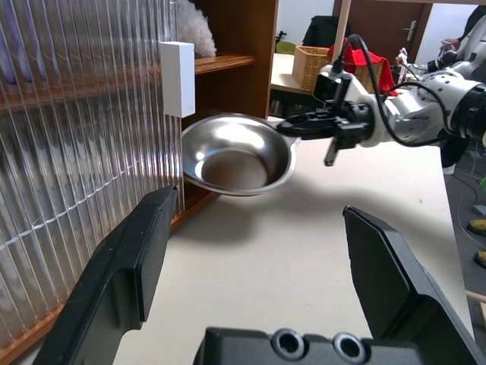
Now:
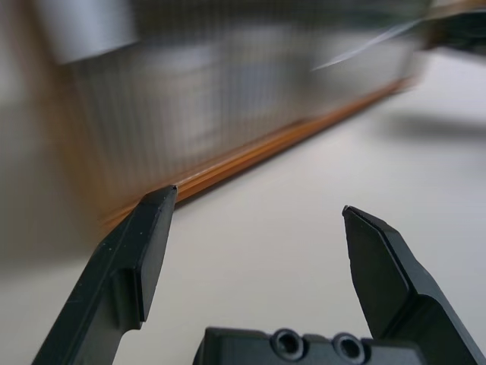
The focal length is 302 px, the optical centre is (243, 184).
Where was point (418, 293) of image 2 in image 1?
on the gripper
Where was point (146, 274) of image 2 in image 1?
on the gripper
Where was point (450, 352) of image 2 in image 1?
on the gripper
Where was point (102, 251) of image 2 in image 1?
on the gripper
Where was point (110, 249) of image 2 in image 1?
on the gripper
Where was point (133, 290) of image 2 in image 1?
on the gripper
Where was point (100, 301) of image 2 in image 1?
on the gripper
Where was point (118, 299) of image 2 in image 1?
on the gripper
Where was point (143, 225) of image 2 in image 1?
on the gripper
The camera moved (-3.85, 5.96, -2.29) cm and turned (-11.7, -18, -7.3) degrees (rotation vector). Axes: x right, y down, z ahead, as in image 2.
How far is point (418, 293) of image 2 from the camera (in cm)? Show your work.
Match in image 1: it moves with the camera, so can't triangulate
Depth by eye ≈ 6.9 cm
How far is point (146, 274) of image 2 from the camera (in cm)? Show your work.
Match in image 1: it moves with the camera, so can't triangulate
Depth by eye ≈ 7.3 cm
